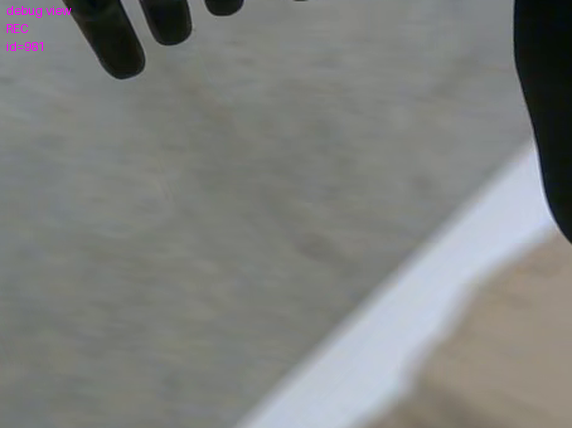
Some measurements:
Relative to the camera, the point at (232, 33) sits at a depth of 63.5 cm.
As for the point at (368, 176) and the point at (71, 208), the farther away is the point at (368, 176).
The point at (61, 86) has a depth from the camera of 58.1 cm.
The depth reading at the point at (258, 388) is 62.6 cm.
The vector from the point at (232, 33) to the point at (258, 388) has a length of 45.2 cm.
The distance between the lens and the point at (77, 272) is 57.9 cm.
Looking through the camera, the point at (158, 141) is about 60.7 cm away.
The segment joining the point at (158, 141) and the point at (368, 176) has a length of 28.0 cm.
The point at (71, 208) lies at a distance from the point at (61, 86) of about 14.3 cm.
